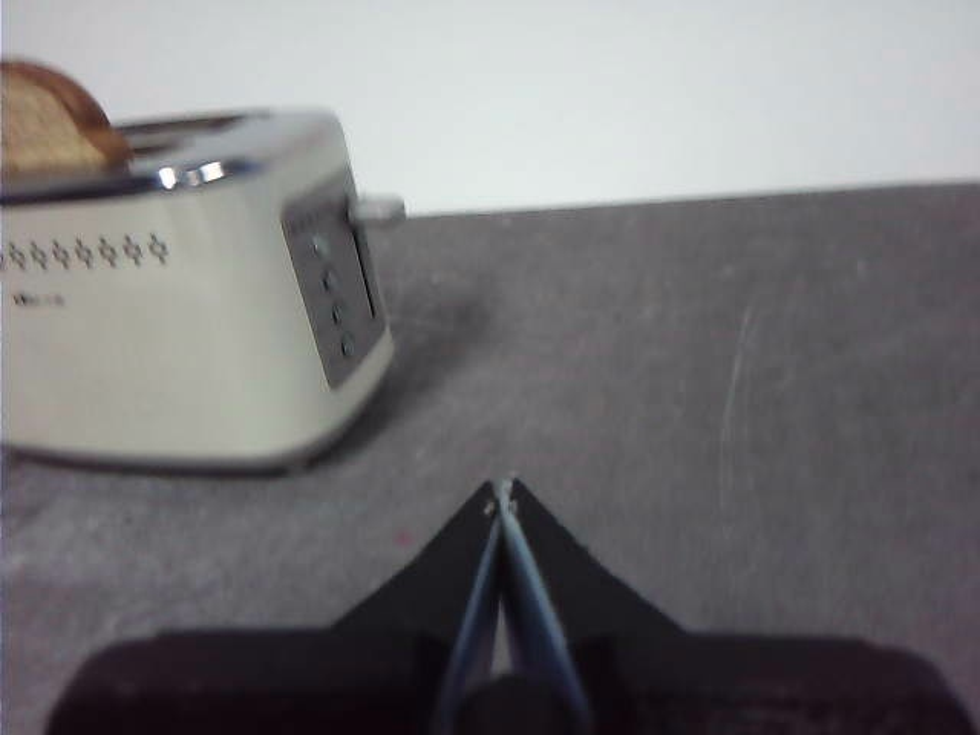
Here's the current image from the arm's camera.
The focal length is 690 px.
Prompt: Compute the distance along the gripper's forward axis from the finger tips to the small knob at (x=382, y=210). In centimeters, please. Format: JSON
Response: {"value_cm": 29.1}

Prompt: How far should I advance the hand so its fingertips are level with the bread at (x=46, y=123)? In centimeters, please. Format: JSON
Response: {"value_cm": 24.9}

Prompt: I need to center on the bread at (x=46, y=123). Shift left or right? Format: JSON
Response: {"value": "left"}

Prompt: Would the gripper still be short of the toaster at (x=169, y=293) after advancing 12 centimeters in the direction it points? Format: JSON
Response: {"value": true}

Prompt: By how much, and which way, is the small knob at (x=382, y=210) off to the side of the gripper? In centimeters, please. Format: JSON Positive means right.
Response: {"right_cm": -6.8}

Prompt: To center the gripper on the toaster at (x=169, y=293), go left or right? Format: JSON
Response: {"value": "left"}

